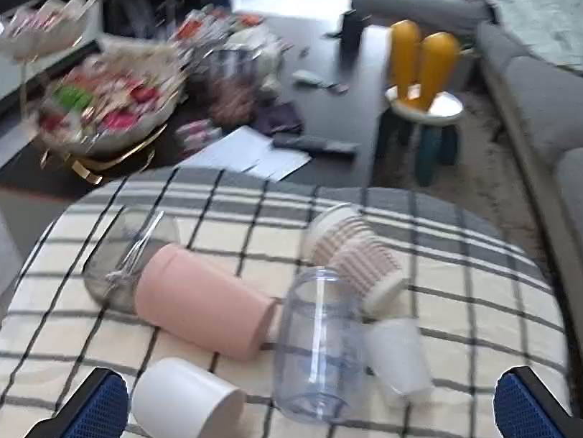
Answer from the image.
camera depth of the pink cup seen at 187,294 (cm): 34.8
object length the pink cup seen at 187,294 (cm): 11.5
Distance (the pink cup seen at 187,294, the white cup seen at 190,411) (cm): 10.7
